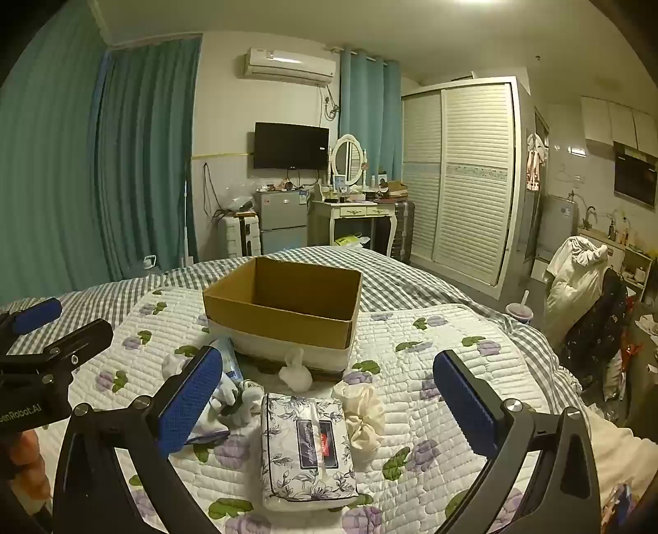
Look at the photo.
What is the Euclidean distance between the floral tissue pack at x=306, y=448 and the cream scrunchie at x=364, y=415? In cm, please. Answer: Roughly 8.9 cm
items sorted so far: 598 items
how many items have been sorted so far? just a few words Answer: 598 items
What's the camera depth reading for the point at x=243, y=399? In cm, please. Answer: Roughly 25.1 cm
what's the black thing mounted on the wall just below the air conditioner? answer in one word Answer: tv
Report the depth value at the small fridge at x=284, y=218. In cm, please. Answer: Roughly 198.2 cm
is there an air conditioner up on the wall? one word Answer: yes
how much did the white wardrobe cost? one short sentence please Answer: i can't tell its price from a photo.
